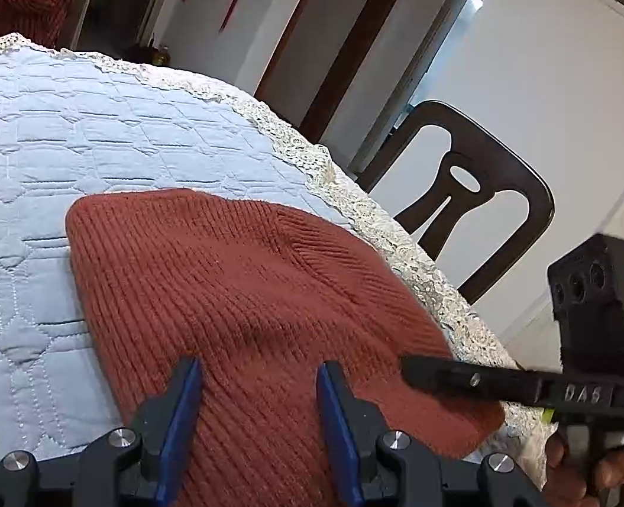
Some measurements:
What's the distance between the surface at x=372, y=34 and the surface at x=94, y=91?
280.4 cm.

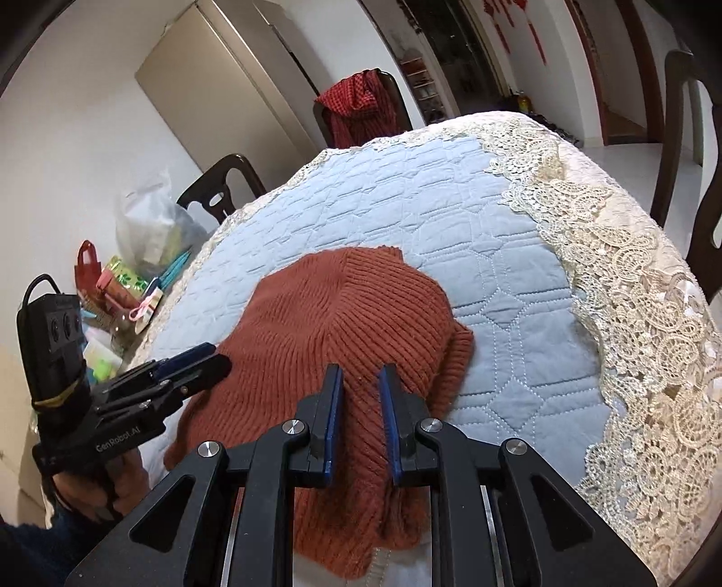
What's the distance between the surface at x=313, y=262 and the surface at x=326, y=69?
186.5 cm.

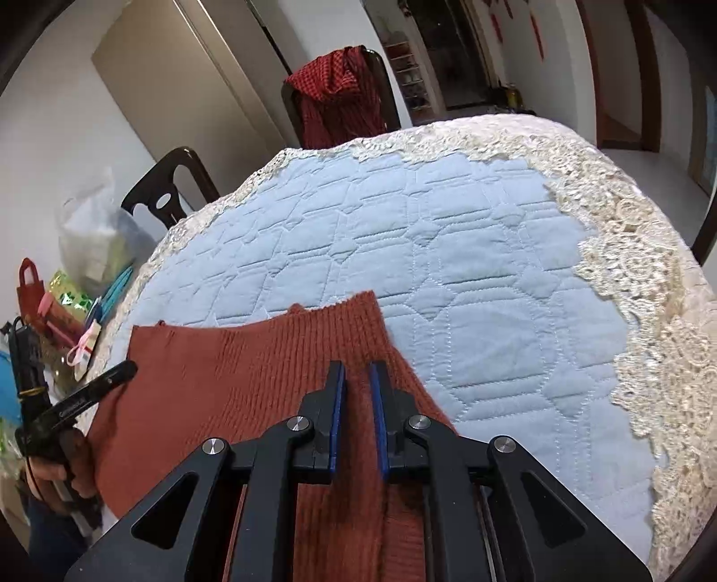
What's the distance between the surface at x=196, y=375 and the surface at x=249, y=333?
6.5 cm.

